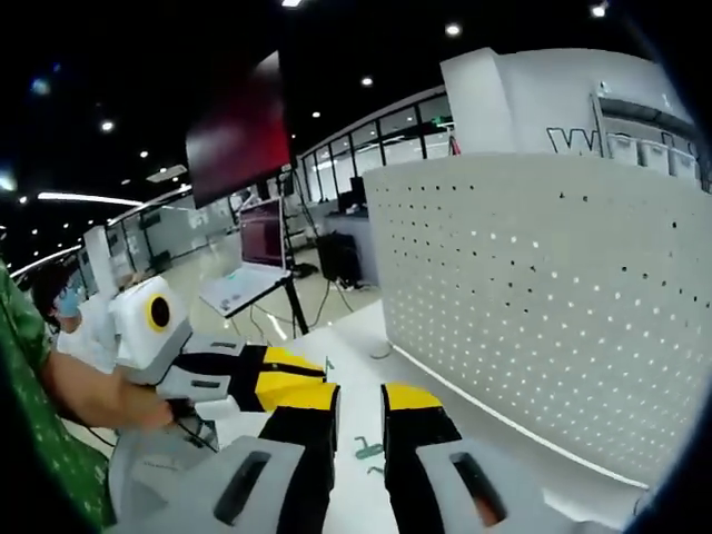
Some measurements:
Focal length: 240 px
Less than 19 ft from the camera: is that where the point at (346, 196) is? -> yes
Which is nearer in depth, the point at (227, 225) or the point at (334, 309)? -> the point at (334, 309)
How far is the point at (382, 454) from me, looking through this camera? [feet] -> around 0.9 ft
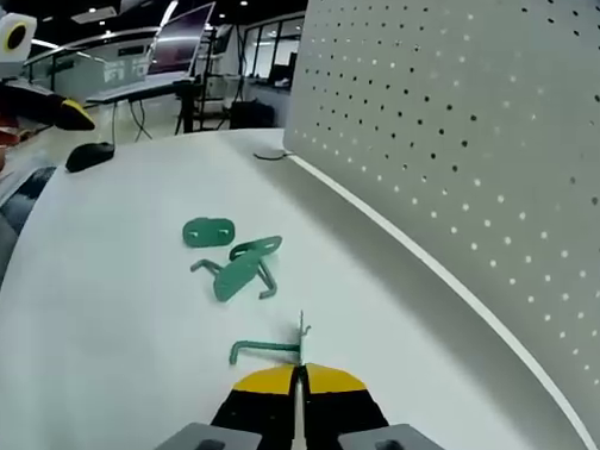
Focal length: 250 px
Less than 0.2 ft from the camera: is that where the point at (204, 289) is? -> no
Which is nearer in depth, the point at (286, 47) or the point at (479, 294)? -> the point at (479, 294)
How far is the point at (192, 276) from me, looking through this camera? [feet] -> around 0.6 ft
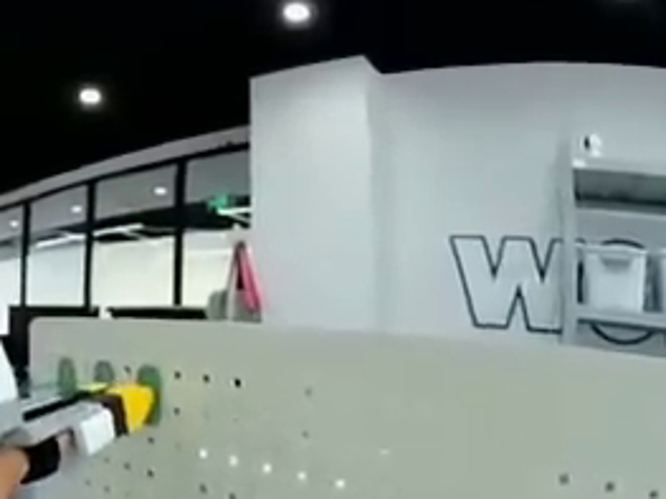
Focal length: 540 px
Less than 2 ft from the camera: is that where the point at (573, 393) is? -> yes
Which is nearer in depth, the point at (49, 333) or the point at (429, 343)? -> the point at (429, 343)
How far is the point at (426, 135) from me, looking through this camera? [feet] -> around 9.4 ft
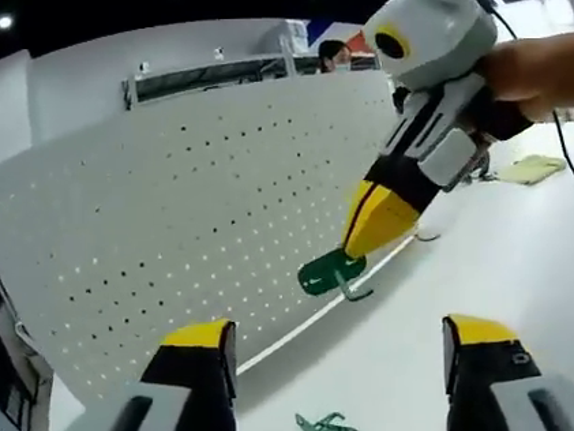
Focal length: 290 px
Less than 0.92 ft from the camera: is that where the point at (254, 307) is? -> no
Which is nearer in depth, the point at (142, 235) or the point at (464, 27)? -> the point at (464, 27)
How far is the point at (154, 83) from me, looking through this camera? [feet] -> around 6.6 ft
